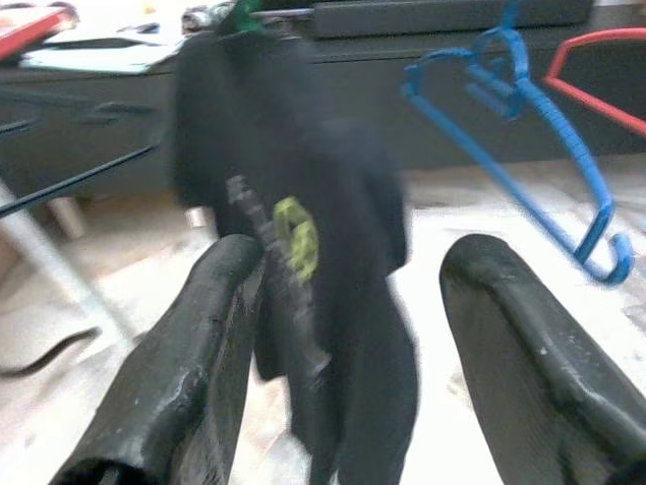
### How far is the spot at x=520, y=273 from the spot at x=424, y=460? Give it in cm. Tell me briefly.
roughly 82.5cm

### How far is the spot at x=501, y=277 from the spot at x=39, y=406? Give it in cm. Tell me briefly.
roughly 103.6cm

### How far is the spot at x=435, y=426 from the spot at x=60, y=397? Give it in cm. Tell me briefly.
roughly 78.5cm

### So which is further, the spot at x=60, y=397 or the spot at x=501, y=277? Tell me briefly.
The spot at x=60, y=397 is the farther one.

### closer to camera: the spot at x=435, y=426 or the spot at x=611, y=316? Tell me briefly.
The spot at x=435, y=426 is nearer.

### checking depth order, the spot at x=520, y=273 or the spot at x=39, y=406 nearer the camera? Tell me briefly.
The spot at x=520, y=273, it seems.

